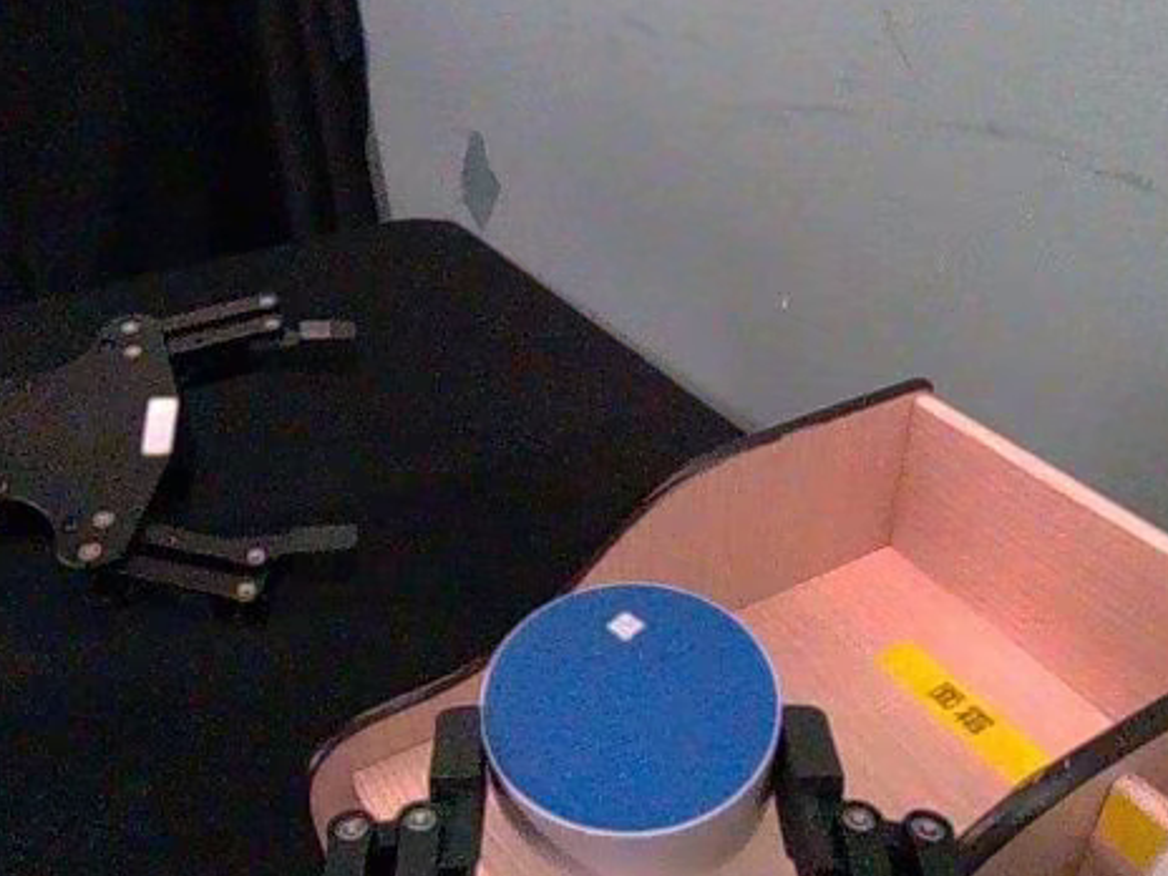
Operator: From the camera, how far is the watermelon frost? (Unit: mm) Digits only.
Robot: 150
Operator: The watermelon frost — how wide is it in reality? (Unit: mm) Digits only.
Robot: 45
